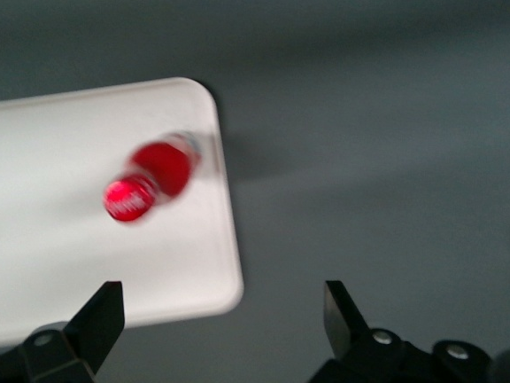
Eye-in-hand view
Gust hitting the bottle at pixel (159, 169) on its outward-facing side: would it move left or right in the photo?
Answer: right
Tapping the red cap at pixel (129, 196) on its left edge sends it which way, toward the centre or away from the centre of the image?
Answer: toward the centre
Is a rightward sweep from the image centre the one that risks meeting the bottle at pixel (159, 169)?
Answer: no
